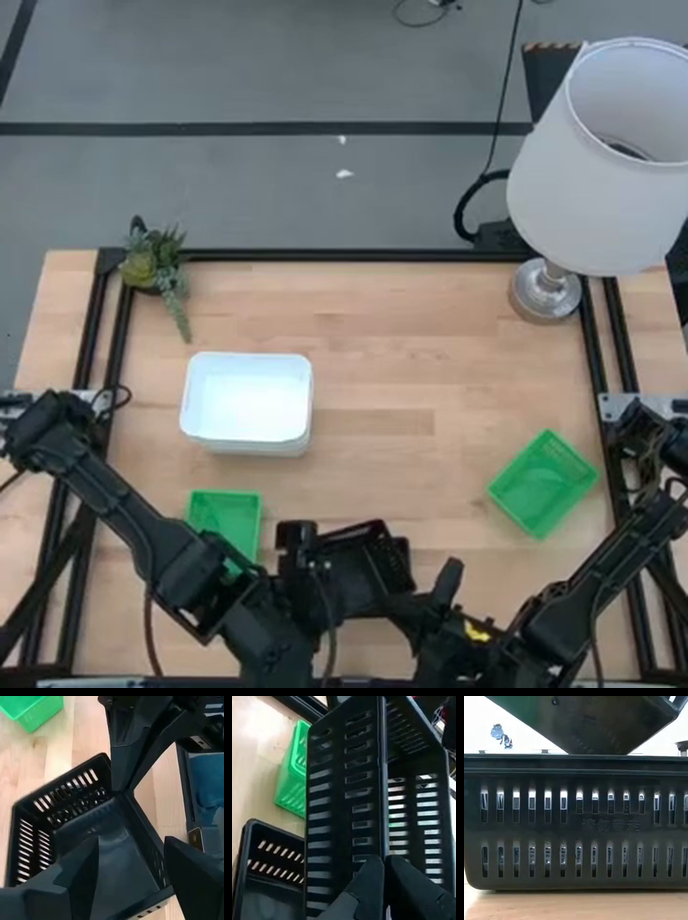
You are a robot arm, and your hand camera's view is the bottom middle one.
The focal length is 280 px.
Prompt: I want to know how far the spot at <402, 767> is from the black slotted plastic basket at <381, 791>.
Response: 102mm

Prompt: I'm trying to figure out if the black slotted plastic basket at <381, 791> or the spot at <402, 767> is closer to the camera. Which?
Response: The black slotted plastic basket at <381, 791>

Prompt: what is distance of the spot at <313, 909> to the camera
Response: 132mm

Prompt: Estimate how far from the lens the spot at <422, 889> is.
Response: 73mm

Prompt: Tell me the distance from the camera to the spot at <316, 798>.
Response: 144mm

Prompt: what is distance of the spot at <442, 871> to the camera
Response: 187mm

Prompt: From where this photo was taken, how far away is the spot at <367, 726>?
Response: 131mm

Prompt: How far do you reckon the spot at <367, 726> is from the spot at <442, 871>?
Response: 113mm

